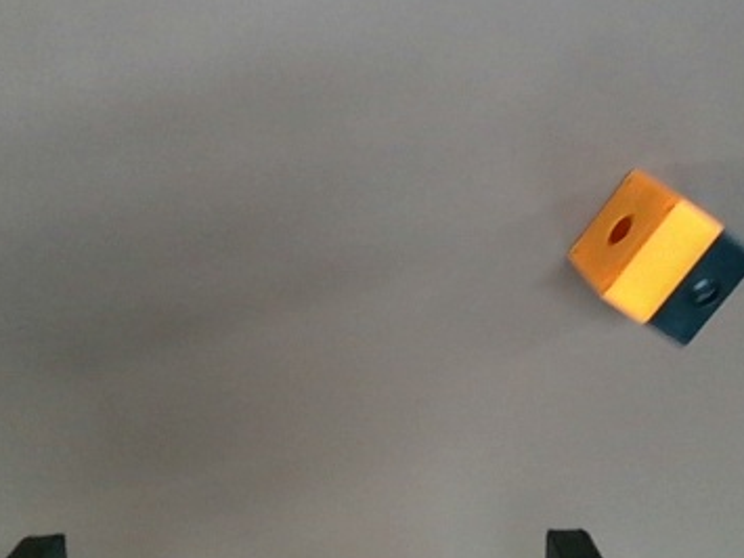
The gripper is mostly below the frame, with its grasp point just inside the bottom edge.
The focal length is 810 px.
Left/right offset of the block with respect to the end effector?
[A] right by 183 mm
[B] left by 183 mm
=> [A]
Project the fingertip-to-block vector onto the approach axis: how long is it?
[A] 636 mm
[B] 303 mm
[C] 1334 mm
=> [B]
